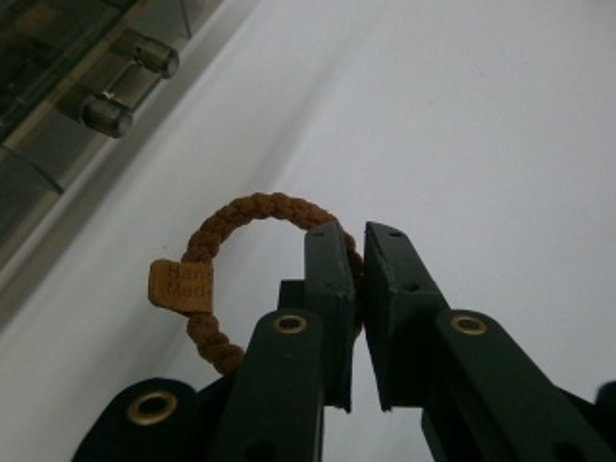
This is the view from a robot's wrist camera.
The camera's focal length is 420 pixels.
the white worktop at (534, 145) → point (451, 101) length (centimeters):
5.2
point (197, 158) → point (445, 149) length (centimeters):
13.4
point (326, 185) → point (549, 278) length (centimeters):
12.0
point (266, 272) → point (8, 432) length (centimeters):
12.3
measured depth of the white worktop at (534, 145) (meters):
0.232
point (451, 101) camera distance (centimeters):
24.0
